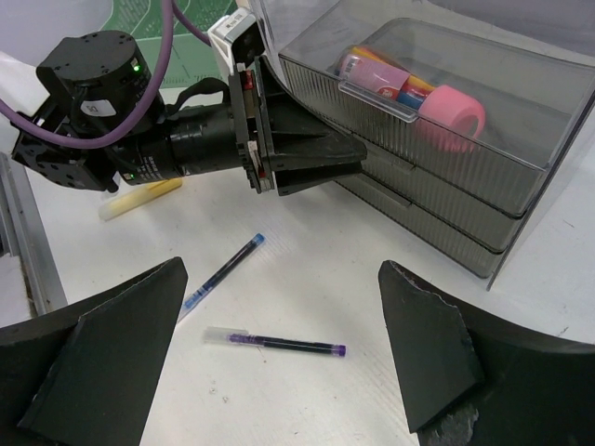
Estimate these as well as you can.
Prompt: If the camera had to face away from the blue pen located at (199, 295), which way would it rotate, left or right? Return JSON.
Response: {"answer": "right"}

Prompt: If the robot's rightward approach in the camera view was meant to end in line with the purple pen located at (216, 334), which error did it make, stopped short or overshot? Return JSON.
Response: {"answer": "overshot"}

